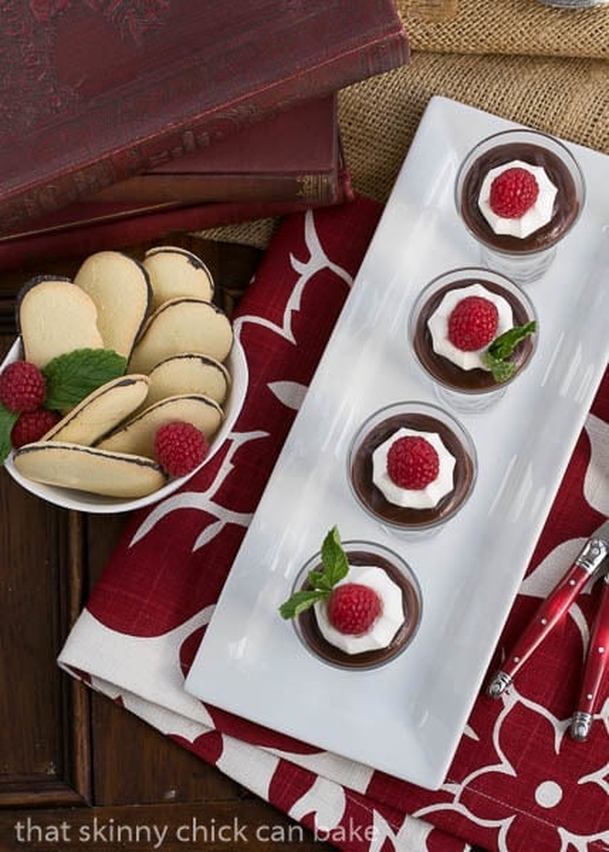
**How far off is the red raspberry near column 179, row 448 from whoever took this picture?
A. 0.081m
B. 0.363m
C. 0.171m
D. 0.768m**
D.

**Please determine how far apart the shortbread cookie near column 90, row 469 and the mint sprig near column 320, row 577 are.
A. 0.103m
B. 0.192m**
A.

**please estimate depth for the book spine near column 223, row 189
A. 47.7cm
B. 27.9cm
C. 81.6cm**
C.

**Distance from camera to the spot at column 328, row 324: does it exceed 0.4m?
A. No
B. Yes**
B.

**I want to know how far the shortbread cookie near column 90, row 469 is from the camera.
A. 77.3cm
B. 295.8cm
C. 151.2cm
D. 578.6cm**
A.

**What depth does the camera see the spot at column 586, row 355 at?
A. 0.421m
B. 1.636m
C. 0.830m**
C.

